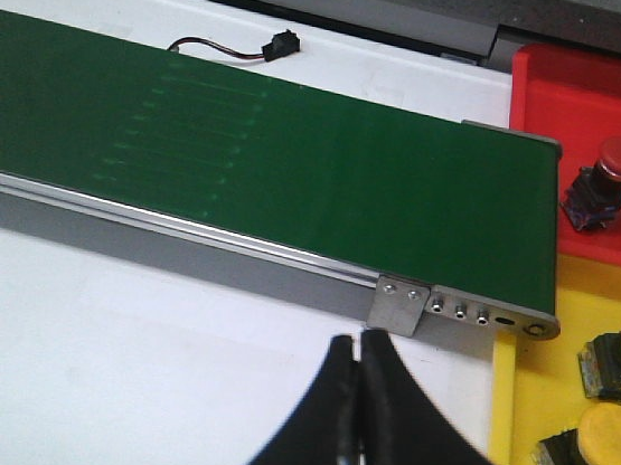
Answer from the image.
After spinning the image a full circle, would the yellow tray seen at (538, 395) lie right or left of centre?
right
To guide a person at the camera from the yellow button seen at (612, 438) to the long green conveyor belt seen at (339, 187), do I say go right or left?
left
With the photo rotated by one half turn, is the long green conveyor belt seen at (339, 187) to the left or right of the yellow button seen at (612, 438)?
right
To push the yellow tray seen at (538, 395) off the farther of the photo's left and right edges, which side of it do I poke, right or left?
right
